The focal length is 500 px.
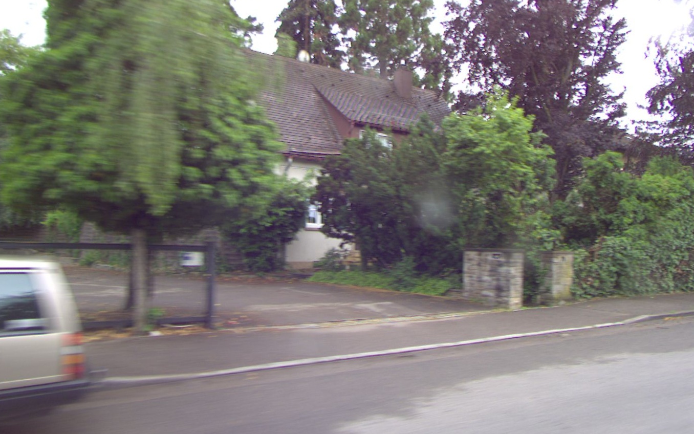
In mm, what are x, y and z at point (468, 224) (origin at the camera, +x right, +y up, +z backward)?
(3190, -196, -13393)

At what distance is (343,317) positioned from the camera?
974cm

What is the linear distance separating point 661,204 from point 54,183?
16.0 metres

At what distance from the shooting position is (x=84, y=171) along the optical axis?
667 centimetres

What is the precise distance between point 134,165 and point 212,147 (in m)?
1.22

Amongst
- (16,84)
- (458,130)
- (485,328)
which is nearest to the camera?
(16,84)

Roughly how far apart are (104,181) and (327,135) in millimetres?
14896

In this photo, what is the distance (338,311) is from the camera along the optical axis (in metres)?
10.3

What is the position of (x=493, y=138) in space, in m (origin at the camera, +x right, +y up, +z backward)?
(3.54, 1.83, -12.48)

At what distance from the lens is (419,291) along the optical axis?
13715 mm

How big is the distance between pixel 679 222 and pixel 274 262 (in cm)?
1307

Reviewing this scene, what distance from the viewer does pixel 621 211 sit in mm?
14783

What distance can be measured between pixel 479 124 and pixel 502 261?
12.1ft

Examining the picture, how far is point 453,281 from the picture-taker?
13737 millimetres

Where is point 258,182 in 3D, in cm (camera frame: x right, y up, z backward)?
(-133, 49, -750)

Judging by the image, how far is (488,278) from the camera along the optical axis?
12514 millimetres

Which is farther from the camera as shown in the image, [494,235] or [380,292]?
[494,235]

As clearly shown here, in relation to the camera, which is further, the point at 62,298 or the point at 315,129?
the point at 315,129

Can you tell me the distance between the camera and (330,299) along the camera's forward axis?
1197 centimetres

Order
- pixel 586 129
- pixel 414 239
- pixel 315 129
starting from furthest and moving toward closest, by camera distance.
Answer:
pixel 315 129
pixel 586 129
pixel 414 239

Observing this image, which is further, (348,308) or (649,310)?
(649,310)

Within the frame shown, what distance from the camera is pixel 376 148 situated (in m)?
15.0

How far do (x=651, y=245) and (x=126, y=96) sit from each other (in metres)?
14.8
